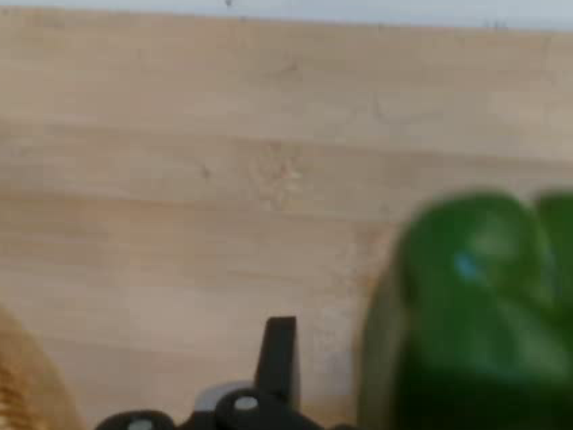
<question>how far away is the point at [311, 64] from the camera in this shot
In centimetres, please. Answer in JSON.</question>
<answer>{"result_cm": 28.9}</answer>
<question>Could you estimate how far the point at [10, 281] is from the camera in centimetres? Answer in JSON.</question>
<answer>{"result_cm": 28.3}</answer>
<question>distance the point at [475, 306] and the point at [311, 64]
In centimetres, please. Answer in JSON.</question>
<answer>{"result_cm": 14.3}</answer>
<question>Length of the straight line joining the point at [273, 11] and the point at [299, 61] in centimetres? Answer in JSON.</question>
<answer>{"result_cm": 3.5}</answer>
